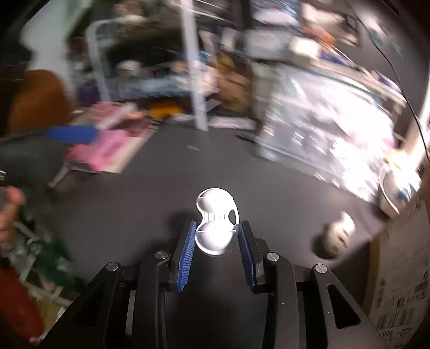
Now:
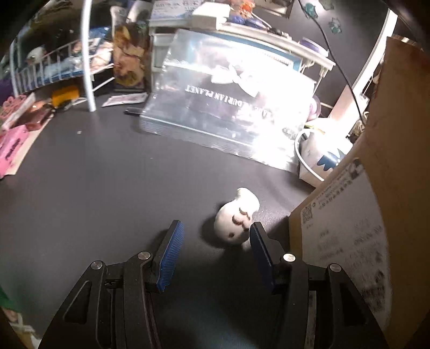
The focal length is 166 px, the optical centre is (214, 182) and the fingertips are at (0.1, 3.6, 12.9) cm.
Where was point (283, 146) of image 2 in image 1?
[369, 179]
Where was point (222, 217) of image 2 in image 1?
[332, 234]
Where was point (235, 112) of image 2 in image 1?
[332, 146]
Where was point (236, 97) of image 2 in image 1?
[333, 132]
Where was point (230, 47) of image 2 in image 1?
[324, 85]
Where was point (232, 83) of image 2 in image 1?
[330, 119]
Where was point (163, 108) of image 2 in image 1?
[276, 138]
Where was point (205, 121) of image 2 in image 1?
[310, 153]
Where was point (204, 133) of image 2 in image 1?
[309, 164]
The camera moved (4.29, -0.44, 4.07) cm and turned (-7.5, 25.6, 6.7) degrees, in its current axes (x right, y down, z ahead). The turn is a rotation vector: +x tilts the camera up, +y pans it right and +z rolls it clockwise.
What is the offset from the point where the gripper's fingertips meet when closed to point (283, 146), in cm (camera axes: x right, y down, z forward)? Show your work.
Same point in image 1: (369, 179)
Lens distortion: too large to triangulate
Estimated depth ~ 20.9 cm
Right of the camera ~ 9.4 cm
Down from the camera ~ -4.9 cm
Offset = (right, down, depth) - fingertips = (9.4, -4.9, 20.9) - (0.1, 3.6, 12.9) = (9.3, -8.5, 8.0) cm
Between the fingers? no
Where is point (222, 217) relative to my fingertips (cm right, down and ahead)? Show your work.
Same point in image 1: (332, 234)
Lens distortion: too large to triangulate
Estimated depth ~ 12.3 cm
Right of the camera = (x - centre x) * depth / focal length = (222 - 214) * 12.3 / 166 = 0.6 cm
Down from the camera = (y - centre y) * depth / focal length = (217 - 182) * 12.3 / 166 = 2.6 cm
Offset = (right, down, depth) - fingertips = (0.6, 2.6, 12.3) - (0.1, 3.6, 12.9) = (0.5, -1.0, -0.6) cm
Between the fingers? maybe
